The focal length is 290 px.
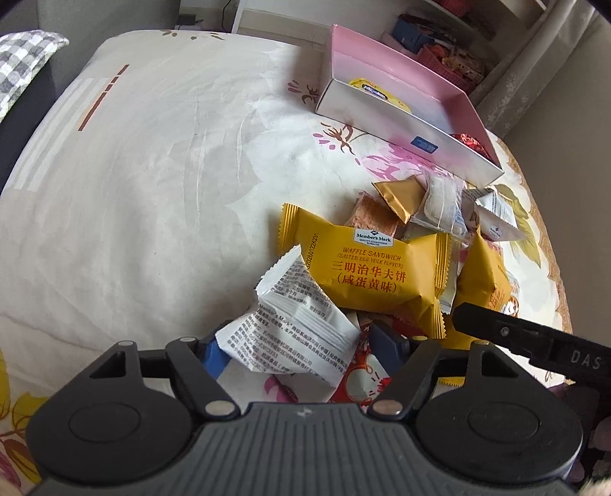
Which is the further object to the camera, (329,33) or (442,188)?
(329,33)

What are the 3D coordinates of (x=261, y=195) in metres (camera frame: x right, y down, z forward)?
(-0.031, -0.047, 0.206)

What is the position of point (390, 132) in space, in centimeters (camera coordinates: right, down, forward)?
(9.4, -13.6, 27.4)

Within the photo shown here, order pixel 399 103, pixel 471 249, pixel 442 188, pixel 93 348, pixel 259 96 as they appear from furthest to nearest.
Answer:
pixel 399 103, pixel 259 96, pixel 442 188, pixel 471 249, pixel 93 348

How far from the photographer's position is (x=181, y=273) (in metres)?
0.16

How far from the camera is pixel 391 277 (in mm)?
157

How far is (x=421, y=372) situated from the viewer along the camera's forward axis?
2.92 inches

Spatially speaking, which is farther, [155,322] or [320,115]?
[320,115]

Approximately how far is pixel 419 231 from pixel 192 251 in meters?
0.17

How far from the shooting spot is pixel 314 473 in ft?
0.13

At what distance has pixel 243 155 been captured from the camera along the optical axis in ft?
0.71

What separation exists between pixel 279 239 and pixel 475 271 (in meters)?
0.14

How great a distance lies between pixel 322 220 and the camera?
180 mm

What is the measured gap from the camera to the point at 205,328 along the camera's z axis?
0.515 feet

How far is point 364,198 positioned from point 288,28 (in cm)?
116.8

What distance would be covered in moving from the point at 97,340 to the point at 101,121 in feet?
0.61

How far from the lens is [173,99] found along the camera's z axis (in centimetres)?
21.3

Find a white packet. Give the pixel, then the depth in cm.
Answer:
(294, 324), 12.9 cm
